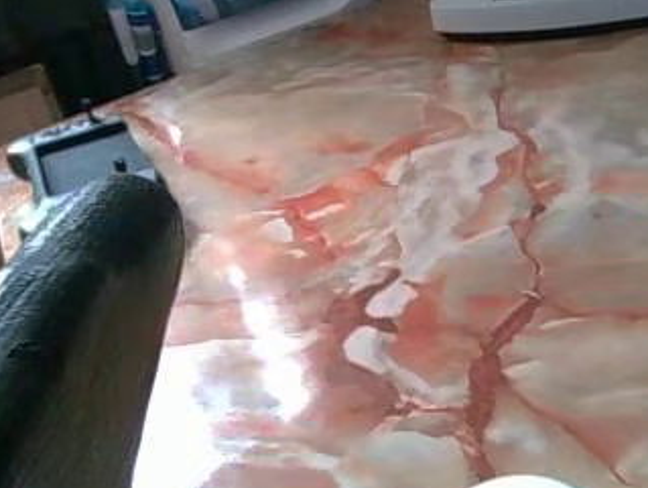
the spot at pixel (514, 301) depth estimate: 39.8 centimetres
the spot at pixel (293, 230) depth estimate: 51.5 centimetres
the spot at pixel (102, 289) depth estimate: 8.2 centimetres
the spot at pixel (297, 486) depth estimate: 33.9 centimetres
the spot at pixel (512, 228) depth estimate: 45.1 centimetres
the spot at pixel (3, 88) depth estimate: 100.0 centimetres
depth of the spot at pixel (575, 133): 52.5 centimetres
